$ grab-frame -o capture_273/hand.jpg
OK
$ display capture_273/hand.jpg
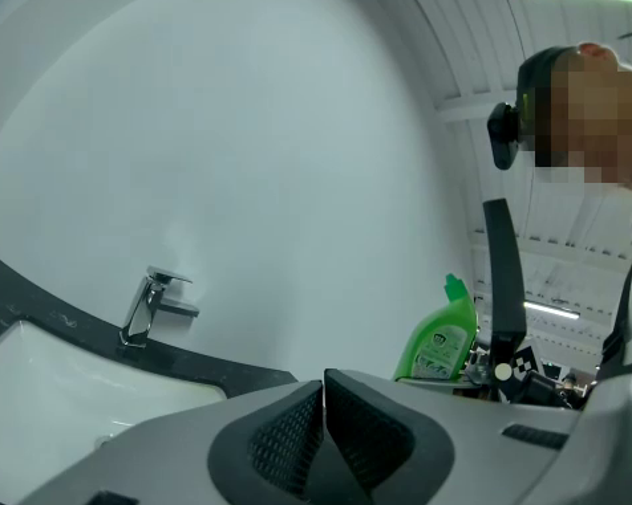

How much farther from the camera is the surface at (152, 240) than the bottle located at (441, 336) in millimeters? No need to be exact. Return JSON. {"answer_mm": 146}
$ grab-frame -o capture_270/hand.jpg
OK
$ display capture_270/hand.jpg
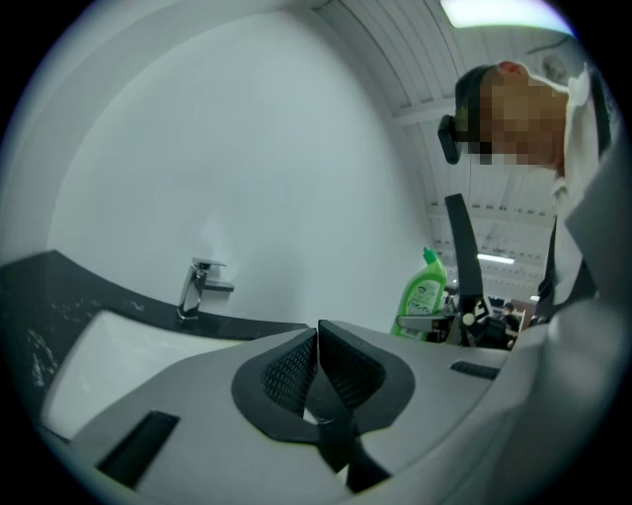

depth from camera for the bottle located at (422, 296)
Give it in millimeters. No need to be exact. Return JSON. {"answer_mm": 274}
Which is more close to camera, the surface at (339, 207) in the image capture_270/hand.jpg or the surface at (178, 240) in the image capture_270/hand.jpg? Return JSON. {"answer": "surface at (178, 240) in the image capture_270/hand.jpg"}
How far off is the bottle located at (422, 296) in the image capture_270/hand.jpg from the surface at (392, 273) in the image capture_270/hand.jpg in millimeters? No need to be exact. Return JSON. {"answer_mm": 1189}
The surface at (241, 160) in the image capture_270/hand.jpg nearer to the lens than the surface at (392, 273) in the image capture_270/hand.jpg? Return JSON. {"answer": true}
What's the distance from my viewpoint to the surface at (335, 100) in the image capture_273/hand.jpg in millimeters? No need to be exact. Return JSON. {"answer_mm": 632}
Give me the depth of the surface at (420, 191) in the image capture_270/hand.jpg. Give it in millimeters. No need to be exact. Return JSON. {"answer_mm": 1782}
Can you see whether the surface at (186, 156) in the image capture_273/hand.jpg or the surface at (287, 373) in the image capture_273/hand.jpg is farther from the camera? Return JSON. {"answer": "surface at (287, 373) in the image capture_273/hand.jpg"}
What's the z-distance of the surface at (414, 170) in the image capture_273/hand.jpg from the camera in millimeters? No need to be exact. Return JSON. {"answer_mm": 1037}
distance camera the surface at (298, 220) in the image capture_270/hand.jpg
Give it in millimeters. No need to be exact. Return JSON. {"answer_mm": 588}
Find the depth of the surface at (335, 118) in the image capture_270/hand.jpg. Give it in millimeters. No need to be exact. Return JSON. {"answer_mm": 618}
